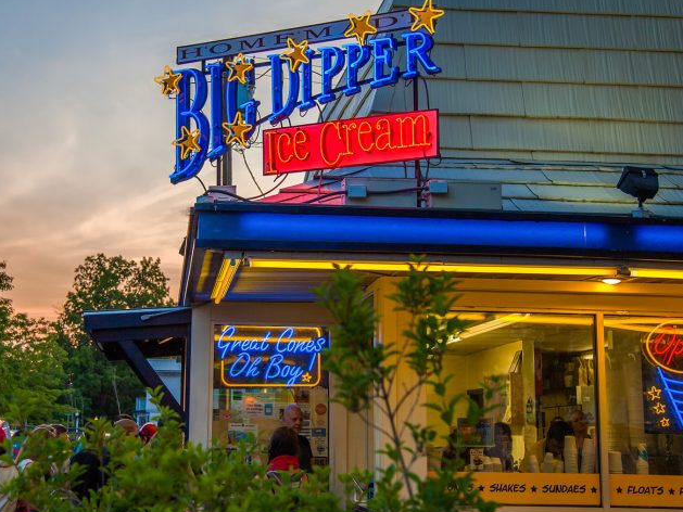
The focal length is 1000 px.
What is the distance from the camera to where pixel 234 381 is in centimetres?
1171

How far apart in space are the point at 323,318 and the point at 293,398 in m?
1.01

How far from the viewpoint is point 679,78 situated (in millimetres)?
13363

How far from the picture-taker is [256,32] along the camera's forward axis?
12677mm

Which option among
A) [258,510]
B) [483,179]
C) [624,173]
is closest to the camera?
[258,510]

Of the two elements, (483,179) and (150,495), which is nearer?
(150,495)

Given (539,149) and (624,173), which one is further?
(539,149)

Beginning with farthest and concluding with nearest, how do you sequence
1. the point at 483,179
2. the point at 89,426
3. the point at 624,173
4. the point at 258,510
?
the point at 483,179 → the point at 624,173 → the point at 89,426 → the point at 258,510

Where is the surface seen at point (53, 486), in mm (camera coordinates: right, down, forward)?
(-997, 800, 3435)

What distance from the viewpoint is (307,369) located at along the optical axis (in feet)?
38.9

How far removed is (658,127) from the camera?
12930 millimetres

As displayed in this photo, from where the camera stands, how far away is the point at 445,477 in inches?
113

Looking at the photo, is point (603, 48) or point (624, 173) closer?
point (624, 173)

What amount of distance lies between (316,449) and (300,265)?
4.58 m

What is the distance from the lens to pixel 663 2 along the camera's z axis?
45.4 feet

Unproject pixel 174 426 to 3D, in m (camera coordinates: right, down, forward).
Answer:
(-0.62, 0.63, 3.70)

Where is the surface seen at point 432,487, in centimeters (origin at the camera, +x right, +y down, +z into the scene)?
(26, 65, 287)

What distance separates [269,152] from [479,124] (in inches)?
110

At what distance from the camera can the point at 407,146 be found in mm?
10638

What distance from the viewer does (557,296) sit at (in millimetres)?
9500

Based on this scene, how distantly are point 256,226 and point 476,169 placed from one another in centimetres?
495

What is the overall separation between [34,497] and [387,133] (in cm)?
785

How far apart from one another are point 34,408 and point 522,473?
6456 millimetres
